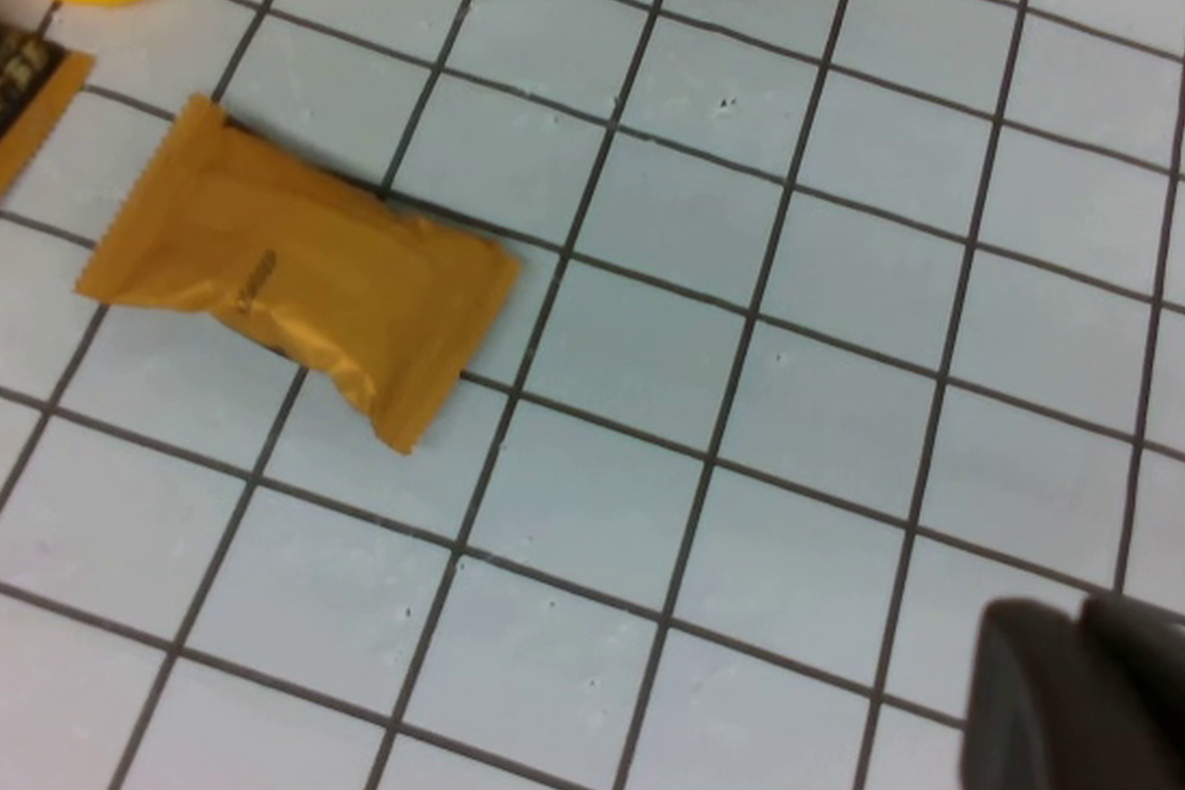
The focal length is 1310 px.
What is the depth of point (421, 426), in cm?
29.3
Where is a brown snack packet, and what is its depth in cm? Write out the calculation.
Pixel: (238, 232)
Edge pixels: (134, 190), (467, 358)
Size in the image = √((467 - 134)² + (358 - 190)²) = 373 px
Real size ≈ 8.8 cm
Depth = focal length · real size / size in the image = 1310 · 8.8 / 373 = 30.9 cm
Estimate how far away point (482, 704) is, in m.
0.278
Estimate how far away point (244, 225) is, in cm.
29.6
